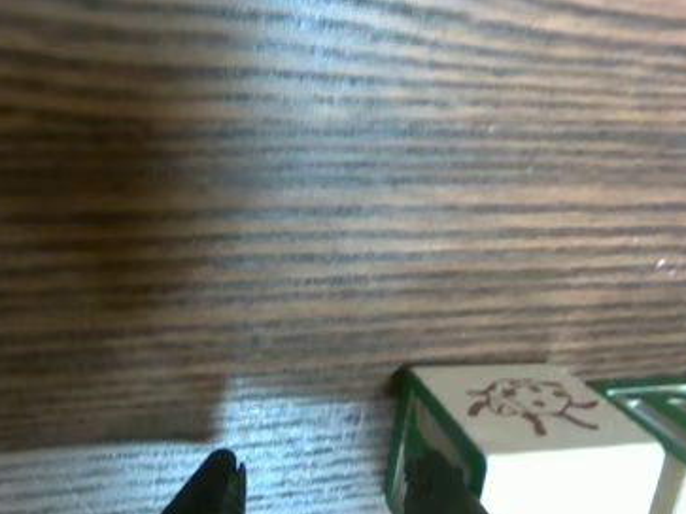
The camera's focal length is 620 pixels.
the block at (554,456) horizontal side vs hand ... right
